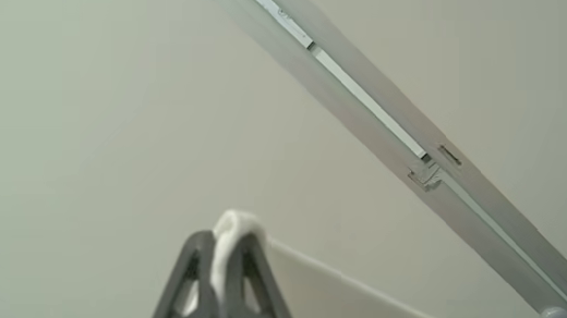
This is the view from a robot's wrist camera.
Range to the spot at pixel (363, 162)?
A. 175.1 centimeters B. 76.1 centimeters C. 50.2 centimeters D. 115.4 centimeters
B.
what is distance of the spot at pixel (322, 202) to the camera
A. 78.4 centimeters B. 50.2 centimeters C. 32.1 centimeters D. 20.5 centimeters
A.
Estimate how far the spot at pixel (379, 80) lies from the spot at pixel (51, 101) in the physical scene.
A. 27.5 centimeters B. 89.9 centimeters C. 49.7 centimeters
C.
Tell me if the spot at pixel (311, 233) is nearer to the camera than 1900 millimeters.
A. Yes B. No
A.
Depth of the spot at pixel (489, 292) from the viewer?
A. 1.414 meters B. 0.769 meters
B.
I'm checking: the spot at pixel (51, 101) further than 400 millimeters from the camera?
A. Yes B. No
A.
